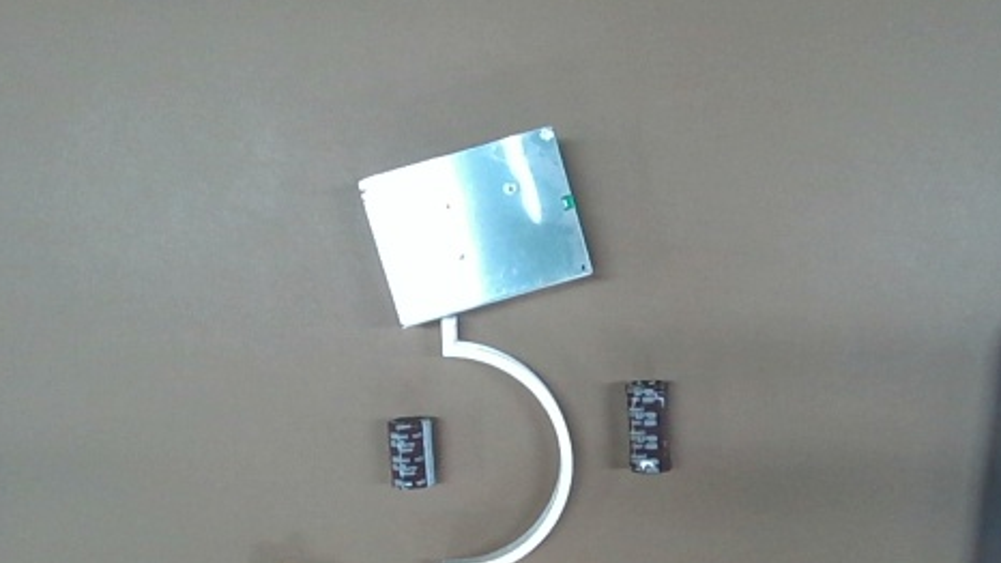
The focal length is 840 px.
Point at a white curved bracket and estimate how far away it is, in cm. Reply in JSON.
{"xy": [460, 351], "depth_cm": 56.2}
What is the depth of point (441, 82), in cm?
56.3
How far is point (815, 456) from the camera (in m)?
0.601
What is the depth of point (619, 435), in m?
0.596
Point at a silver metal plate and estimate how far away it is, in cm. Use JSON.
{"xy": [475, 224], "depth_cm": 53.6}
